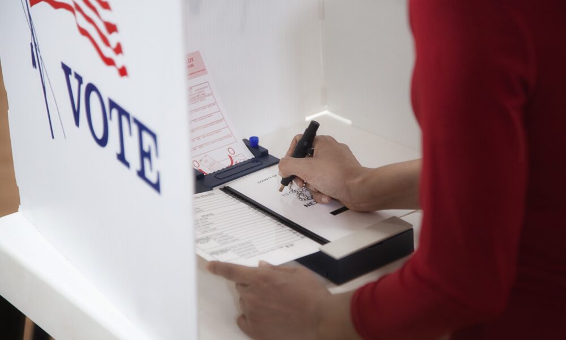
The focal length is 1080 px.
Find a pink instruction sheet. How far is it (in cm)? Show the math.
Location: (210, 123)
Edge pixels: (191, 53), (223, 168)
Apparent size = √((223 − 191)² + (168 − 53)²) = 119 px
Real size ≈ 18.6 cm
Distance from the camera = focal length × real size / apparent size = 1080 × 18.6 / 119 = 168.8 cm
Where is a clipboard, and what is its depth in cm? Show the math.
Location: (329, 253)
Edge pixels: (195, 170), (390, 262)
Apparent size = √((390 − 195)² + (262 − 170)²) = 216 px
Real size ≈ 29.0 cm
Distance from the camera = focal length × real size / apparent size = 1080 × 29.0 / 216 = 145.0 cm
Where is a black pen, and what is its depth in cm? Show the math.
Location: (302, 149)
Edge pixels: (279, 191), (316, 122)
Apparent size = √((316 − 279)² + (191 − 122)²) = 78 px
Real size ≈ 11.9 cm
Distance from the camera = focal length × real size / apparent size = 1080 × 11.9 / 78 = 164.8 cm
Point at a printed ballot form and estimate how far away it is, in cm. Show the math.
Location: (266, 232)
Edge pixels: (194, 223), (408, 211)
Apparent size = √((408 − 194)² + (223 − 211)²) = 214 px
Real size ≈ 29.9 cm
Distance from the camera = focal length × real size / apparent size = 1080 × 29.9 / 214 = 150.9 cm
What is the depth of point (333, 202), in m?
1.566
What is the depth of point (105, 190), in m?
1.259
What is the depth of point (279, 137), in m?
1.859
